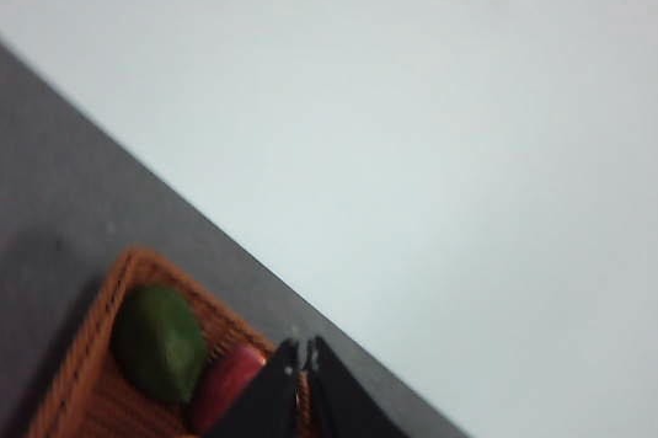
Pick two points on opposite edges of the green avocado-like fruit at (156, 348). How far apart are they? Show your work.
Actual span ≈ 7.0 cm
Edges: (139, 389), (180, 294)
Apparent span = √((180 - 139)² + (389 - 294)²) = 103 px
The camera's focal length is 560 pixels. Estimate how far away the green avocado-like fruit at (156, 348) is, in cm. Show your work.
Distance from the camera = focal length × actual span / apparent span = 560 × 7.0 / 103 = 38.1 cm
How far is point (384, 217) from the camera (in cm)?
79.5
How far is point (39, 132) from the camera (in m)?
0.582
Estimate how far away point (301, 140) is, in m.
0.743
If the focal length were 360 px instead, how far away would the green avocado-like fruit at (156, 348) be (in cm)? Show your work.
Distance from the camera = focal length × actual span / apparent span = 360 × 7.0 / 103 = 24.5 cm
